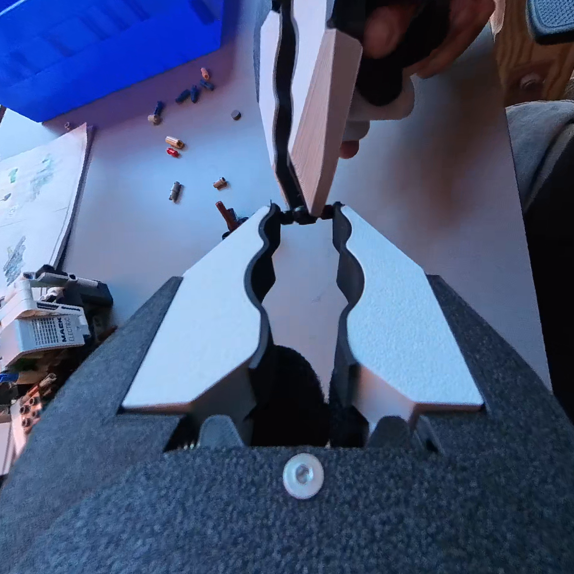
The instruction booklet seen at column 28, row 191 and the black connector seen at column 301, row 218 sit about 37.6 cm from each other.
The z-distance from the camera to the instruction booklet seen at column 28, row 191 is 37.1 cm.
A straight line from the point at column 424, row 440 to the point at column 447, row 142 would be 18.1 cm long.
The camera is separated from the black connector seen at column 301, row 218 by 13.6 cm.
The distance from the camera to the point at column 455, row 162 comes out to 18.0 cm.
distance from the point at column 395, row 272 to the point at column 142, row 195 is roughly 26.4 cm
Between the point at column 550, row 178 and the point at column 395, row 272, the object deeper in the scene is the point at column 550, row 178.
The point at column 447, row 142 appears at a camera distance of 18.4 cm.
